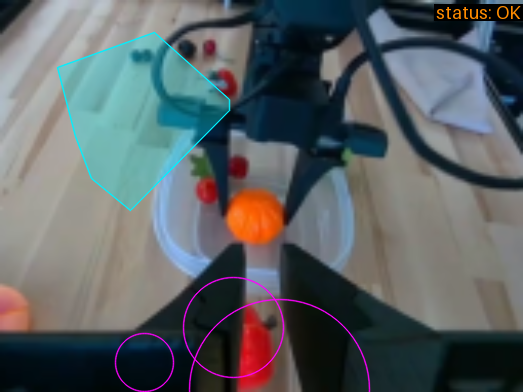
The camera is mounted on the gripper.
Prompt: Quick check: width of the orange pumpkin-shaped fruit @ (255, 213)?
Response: Probably around 50 mm.

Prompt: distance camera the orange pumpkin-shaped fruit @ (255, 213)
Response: That's 299 mm.

